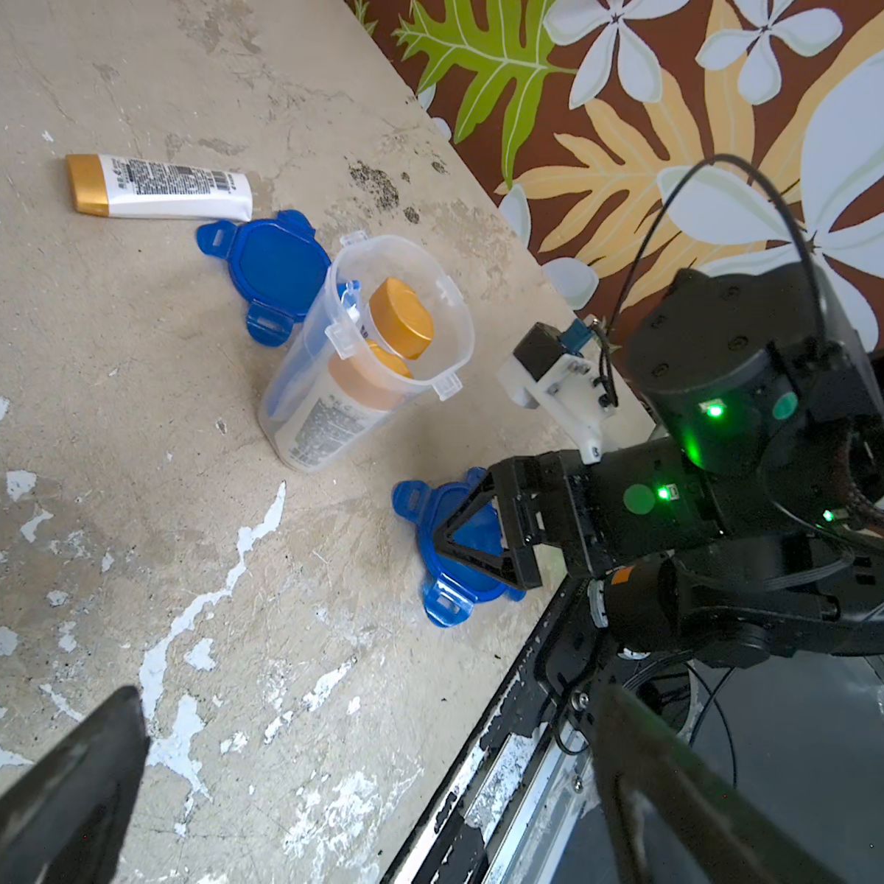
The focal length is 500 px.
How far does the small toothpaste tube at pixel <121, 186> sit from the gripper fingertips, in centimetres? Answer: Distance is 35.0 centimetres.
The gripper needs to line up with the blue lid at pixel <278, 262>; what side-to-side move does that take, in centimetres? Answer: 7.1 centimetres to the left, roughly.
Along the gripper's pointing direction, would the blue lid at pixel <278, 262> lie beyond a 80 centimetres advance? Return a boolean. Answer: false
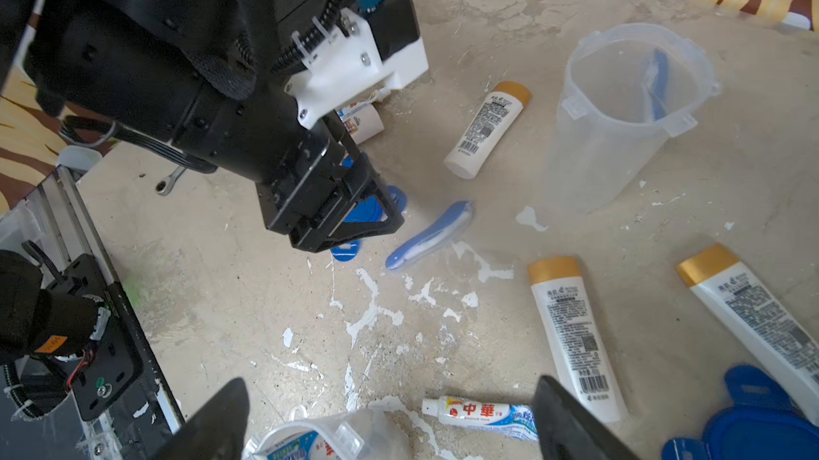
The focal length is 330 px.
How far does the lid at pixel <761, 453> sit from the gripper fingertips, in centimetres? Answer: Distance is 30.6 centimetres.
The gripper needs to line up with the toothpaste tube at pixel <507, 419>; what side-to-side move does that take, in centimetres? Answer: 9.3 centimetres to the right, roughly.
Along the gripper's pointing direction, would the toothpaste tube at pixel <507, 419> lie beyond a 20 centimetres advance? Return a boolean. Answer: false
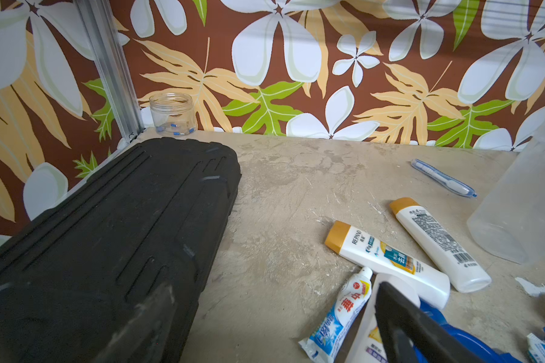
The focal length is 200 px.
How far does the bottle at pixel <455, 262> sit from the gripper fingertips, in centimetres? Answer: Distance is 23.0 centimetres.
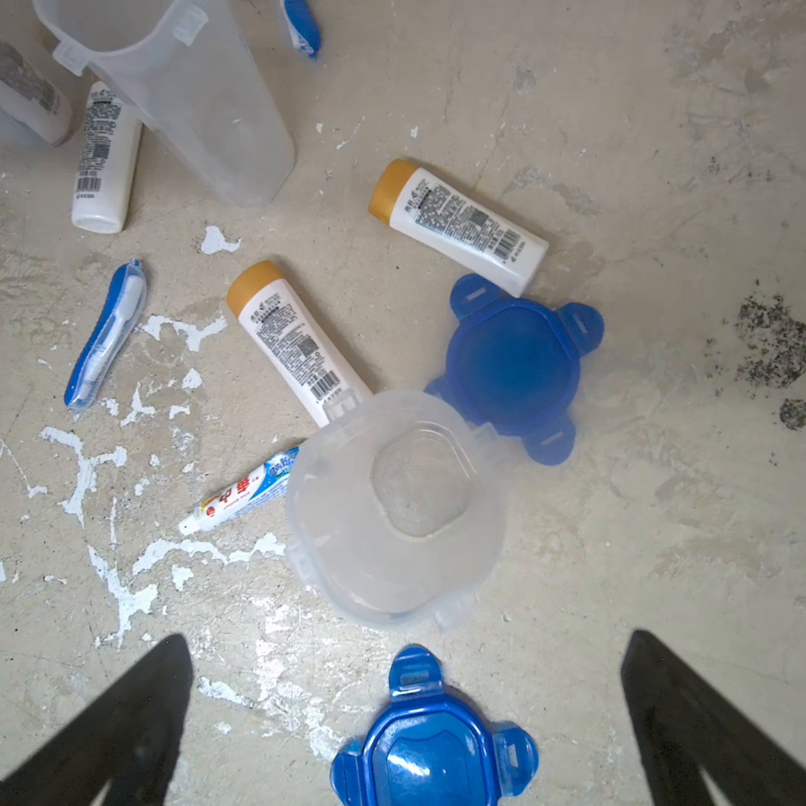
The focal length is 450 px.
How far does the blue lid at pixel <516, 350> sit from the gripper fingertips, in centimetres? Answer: Distance is 23.2 centimetres.
